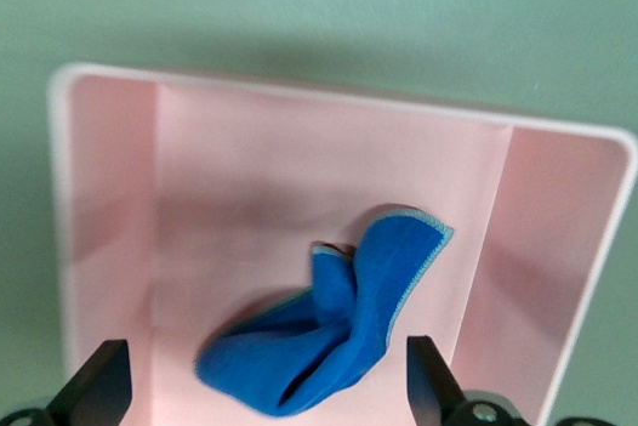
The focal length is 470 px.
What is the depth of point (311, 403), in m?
0.270
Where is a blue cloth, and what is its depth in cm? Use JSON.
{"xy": [311, 346], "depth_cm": 26.9}
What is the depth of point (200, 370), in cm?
33.6
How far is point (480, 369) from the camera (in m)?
0.309
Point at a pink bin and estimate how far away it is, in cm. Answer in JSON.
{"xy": [199, 183], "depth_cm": 31.3}
